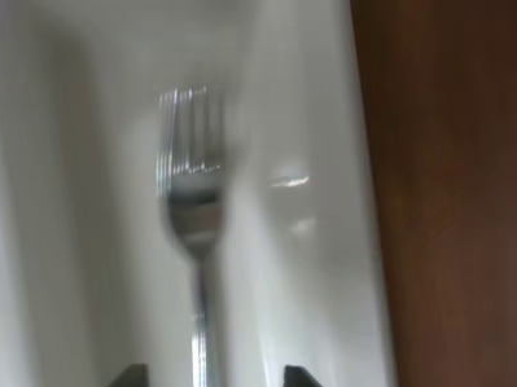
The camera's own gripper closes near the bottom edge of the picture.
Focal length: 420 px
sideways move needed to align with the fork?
0.009 metres to the left

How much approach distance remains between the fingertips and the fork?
0.107 metres

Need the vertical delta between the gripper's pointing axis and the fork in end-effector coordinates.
0.026 metres up

